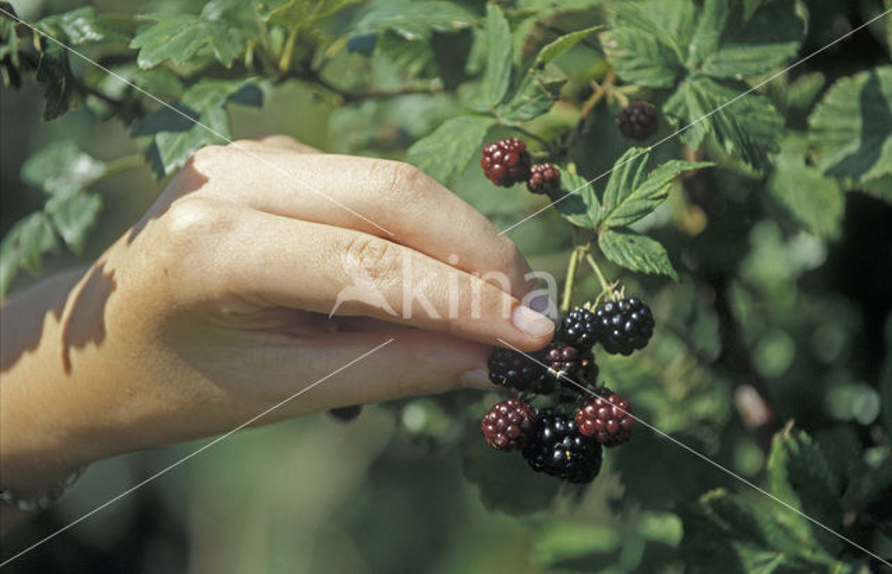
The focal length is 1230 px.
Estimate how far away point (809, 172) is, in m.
0.330
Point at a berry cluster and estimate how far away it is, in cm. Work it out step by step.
Position in the image: (574, 376)
Endpoints: (526, 459), (629, 297)
Apparent size = sqrt((629 - 526)^2 + (459 - 297)^2) = 192 px
Physical size: about 4.2 cm
Depth = focal length * physical size / apparent size = 1230 * 4.2 / 192 = 26.9 cm
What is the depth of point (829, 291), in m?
0.372
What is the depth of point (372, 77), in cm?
39.5
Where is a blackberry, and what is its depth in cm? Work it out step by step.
Position in the image: (562, 449)
Endpoints: (534, 428), (597, 475)
Apparent size = sqrt((597 - 534)^2 + (475 - 428)^2) = 79 px
Physical size: about 1.7 cm
Depth = focal length * physical size / apparent size = 1230 * 1.7 / 79 = 26.5 cm
